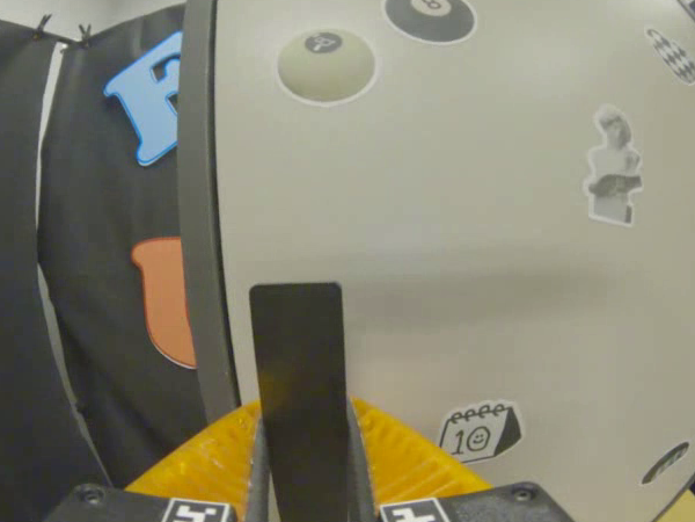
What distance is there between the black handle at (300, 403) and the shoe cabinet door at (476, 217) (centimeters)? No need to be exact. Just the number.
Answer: 11
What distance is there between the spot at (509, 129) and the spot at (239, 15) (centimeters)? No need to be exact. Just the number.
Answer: 15
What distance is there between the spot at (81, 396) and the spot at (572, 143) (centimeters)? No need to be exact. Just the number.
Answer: 126
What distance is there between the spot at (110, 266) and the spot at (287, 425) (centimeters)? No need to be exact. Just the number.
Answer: 93
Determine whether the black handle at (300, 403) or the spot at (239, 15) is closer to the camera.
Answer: black handle at (300, 403)
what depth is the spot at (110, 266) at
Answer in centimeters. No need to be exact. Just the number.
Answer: 84
